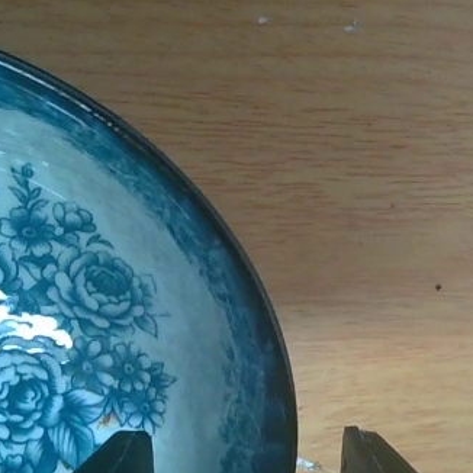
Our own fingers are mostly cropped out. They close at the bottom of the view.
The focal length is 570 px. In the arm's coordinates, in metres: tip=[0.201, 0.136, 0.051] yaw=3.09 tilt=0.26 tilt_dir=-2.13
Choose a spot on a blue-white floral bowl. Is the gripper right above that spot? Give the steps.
Blue-white floral bowl: at (15, 288)
Where the gripper would land: (249, 463)
Offset right in the picture ≈ -0.044 m
Offset up in the picture ≈ 0.023 m
Picture right, in the arm's axes = (cos(yaw), sin(yaw)) = (cos(3.09), sin(3.09)) = (-0.999, 0.052)
Picture up, in the arm's axes = (-sin(yaw), cos(yaw)) = (-0.052, -0.999)
Move = offset right × picture right + offset up × picture up = -0.044 × (-0.999, 0.052) + 0.023 × (-0.052, -0.999) = (0.043, -0.025) m
Target = tip + move = (0.201, 0.136) + (0.043, -0.025) = (0.244, 0.111) m
Distance to move = √(0.043² + (-0.025)²) = 0.050 m
Lined up (within 0.02 m)? 0.050 ≥ 0.02, so no
